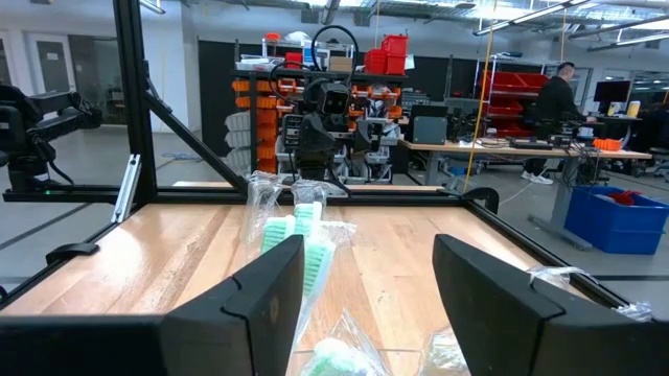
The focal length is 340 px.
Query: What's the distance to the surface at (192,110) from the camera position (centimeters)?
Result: around 470 cm
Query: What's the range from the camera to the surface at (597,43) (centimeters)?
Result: around 482 cm
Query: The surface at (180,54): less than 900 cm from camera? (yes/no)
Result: yes
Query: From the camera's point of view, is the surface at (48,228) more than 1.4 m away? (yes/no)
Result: yes
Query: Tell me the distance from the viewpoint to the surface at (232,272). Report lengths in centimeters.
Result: around 47 cm
